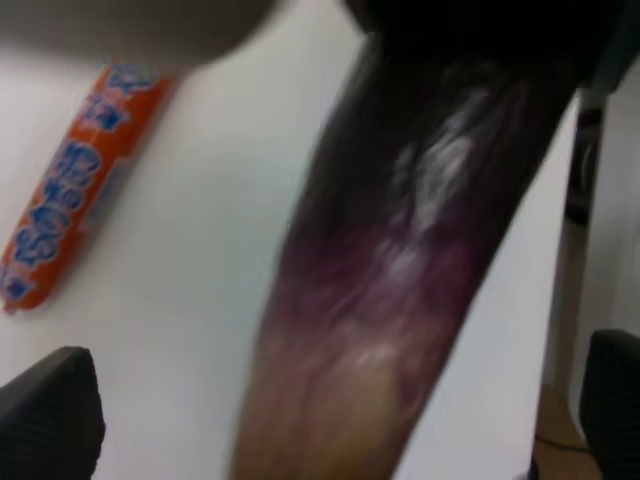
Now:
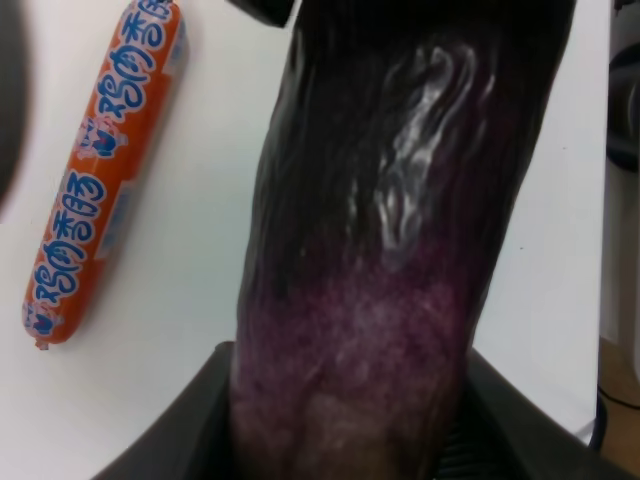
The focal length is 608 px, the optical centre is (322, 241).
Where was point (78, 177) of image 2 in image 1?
[76, 146]
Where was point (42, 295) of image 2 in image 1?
[21, 258]
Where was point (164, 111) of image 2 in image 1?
[167, 97]
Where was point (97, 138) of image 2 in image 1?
[102, 111]
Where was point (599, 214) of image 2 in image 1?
[559, 246]
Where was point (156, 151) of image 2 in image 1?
[153, 134]
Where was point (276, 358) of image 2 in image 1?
moved
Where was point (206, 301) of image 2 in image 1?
[181, 285]
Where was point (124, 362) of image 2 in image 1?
[89, 337]
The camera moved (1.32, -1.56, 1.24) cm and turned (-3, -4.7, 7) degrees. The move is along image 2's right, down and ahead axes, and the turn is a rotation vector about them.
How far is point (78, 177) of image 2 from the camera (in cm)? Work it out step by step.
In image 1: (76, 146)
Lens distortion: small
Without the rotation = (76, 146) rotated by (3, 4.7, -7) degrees = (119, 144)
Parallax in x = 119 − 78 = 41 px
Pixels from centre = 119 − 322 = -203 px
Depth = (focal length × move right − pixels from centre × move ahead) / parallax = (608 × 1.32 − (-203) × 1.24) / 41 = (802.56 − (-251.72)) / 41 = 1054.28 / 41 = 25.7 cm
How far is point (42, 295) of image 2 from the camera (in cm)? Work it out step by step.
In image 1: (21, 258)
Lens distortion: small
Without the rotation = (21, 258) rotated by (3, 4.7, -7) degrees = (83, 258)
Parallax in x = 83 − 42 = 41 px
Pixels from centre = 83 − 322 = -239 px
Depth = (focal length × move right − pixels from centre × move ahead) / parallax = (608 × 1.32 − (-239) × 1.24) / 41 = (802.56 − (-296.36)) / 41 = 1098.92 / 41 = 26.8 cm
